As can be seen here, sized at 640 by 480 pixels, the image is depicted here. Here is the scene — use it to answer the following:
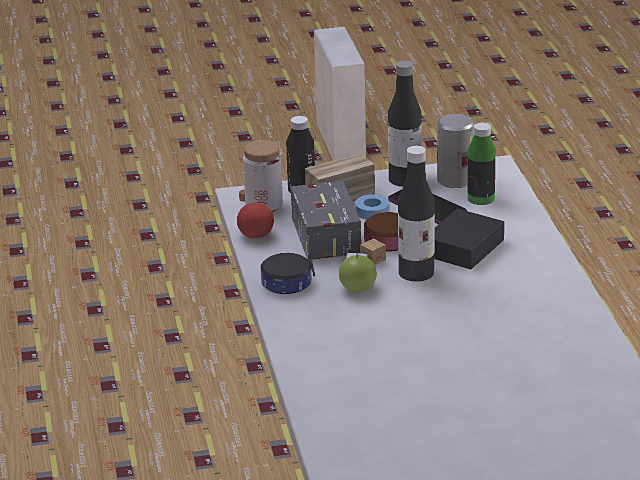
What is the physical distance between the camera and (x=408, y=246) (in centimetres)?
316.8

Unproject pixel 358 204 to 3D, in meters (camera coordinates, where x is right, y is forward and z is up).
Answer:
(0.068, 3.398, 0.063)

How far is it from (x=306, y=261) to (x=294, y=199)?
0.179 metres

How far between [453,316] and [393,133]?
47.9 centimetres

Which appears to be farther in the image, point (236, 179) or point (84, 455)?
point (236, 179)

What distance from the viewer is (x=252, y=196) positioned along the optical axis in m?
3.402

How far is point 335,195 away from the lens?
10.937 feet

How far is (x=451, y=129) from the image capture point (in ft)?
11.231

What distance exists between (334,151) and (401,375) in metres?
2.091

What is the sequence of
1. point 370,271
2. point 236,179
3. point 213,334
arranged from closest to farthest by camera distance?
point 370,271 → point 213,334 → point 236,179

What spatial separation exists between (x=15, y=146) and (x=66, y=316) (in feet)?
2.988

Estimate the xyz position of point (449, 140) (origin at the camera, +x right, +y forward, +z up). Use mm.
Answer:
(232, 3433, 178)

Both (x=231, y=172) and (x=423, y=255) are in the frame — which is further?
(x=231, y=172)

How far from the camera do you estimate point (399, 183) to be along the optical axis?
11.455 ft

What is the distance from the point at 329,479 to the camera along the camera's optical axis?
272.5cm

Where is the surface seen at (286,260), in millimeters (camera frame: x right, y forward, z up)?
(-56, 3200, -34)

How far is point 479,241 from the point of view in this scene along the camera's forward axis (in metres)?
3.233

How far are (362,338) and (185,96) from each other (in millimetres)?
2463

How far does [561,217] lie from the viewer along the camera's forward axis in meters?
4.734

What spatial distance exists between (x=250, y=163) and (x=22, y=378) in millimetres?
1047

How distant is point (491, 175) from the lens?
340.2cm

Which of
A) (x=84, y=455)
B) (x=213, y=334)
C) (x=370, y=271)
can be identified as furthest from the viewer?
(x=213, y=334)
